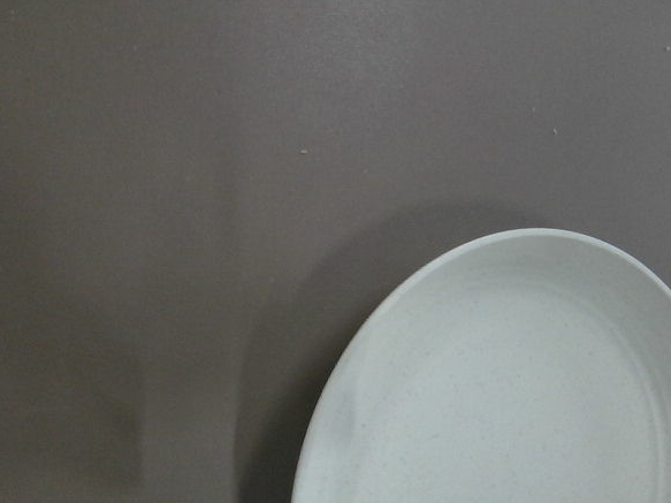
i need the depth for the spot at pixel (184, 101)
Use inches. No need to be exact. -> 7 in.
Find which of the spot at pixel (663, 405) and the spot at pixel (172, 248) lies farther from the camera. -> The spot at pixel (663, 405).
At what distance from the camera does the spot at pixel (85, 228) appear in inches? No need to be exact. -> 7 in.
Pick the nearer of the spot at pixel (168, 265) and the spot at pixel (645, 368). -> The spot at pixel (168, 265).
what is distance of the spot at pixel (330, 340) to the camera
Use inches. No need to be exact. -> 8 in.
How far apart, point to point, are the spot at pixel (168, 265) and the spot at pixel (184, 101) in inches? No need to be exact. -> 2 in.
